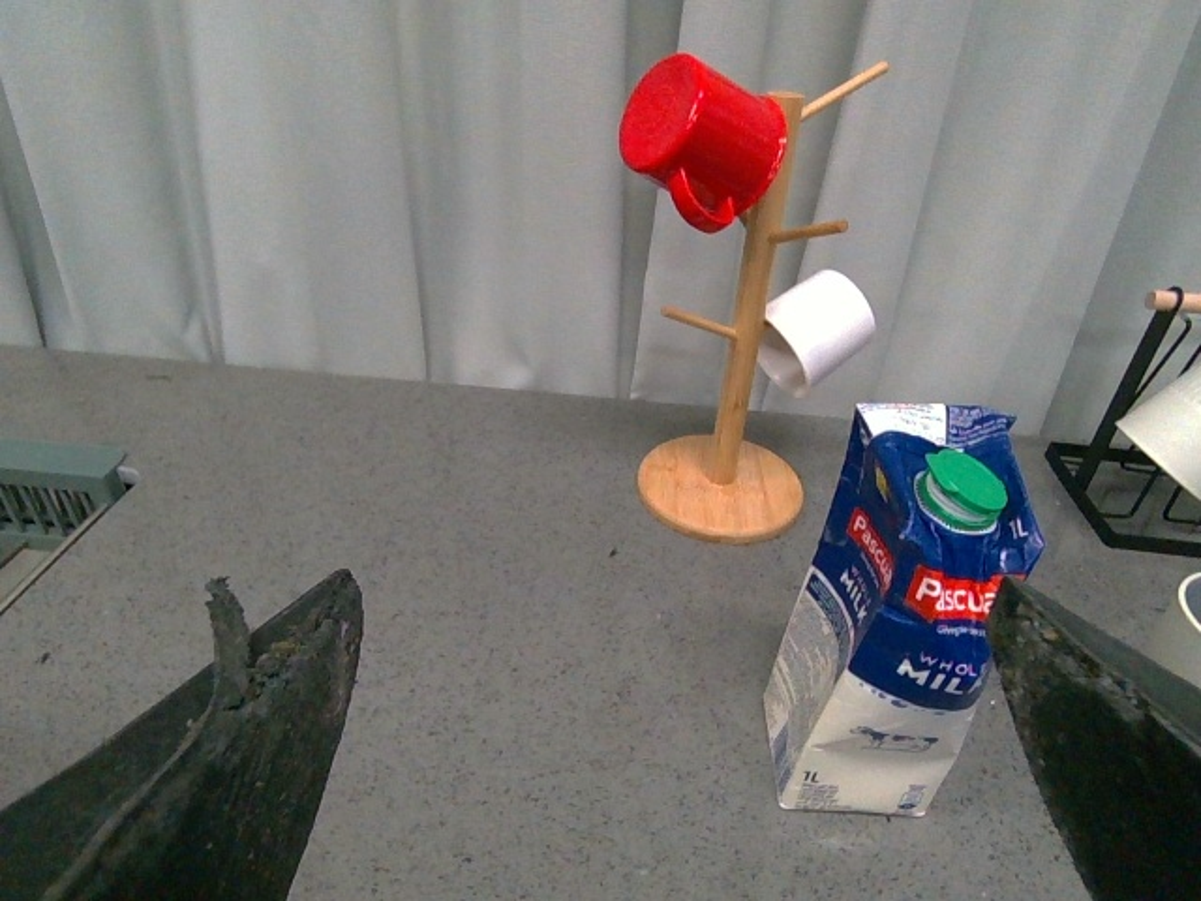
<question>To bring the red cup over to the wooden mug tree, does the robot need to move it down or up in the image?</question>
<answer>down</answer>
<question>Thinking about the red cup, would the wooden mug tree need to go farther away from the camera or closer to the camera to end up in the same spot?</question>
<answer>closer</answer>
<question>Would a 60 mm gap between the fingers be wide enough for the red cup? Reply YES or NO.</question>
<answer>NO</answer>
